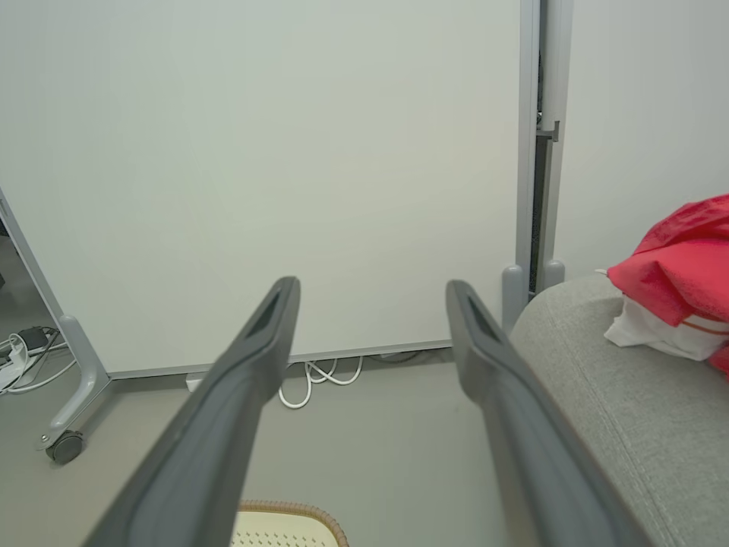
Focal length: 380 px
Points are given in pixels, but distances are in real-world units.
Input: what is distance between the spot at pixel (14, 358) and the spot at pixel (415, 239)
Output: About 48.5 inches apart.
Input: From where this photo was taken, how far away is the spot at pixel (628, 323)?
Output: Estimated at 12.4 inches.
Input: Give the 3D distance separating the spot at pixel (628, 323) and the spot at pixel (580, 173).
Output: approx 16.8 inches
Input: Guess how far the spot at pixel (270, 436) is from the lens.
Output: It's about 29.6 inches away.
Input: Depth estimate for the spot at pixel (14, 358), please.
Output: The depth is 42.8 inches.
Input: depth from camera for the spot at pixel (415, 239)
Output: The depth is 28.1 inches.
